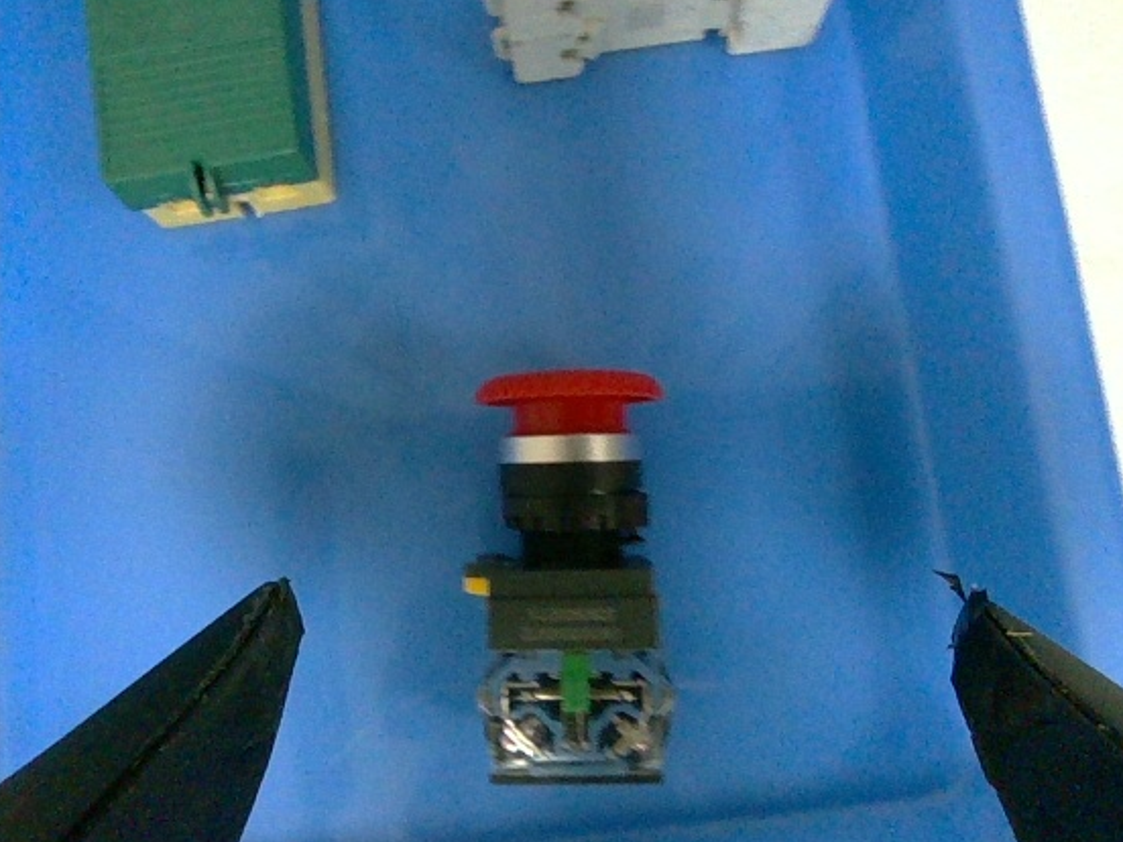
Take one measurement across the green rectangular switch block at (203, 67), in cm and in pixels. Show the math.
Physical size ≈ 4.9 cm
Edge pixels: (92, 76), (323, 58)
Size in the image = √((323 - 92)² + (76 - 58)²) = 232 px
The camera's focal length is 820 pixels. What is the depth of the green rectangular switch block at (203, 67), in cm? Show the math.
Distance = focal length × physical size / size in the image = 820 × 4.9 / 232 = 17.3 cm
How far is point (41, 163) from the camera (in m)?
0.200
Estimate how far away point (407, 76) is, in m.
0.198
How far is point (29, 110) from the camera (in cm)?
20.2
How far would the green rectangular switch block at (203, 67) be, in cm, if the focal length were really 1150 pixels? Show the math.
Distance = focal length × physical size / size in the image = 1150 × 4.9 / 232 = 24.3 cm
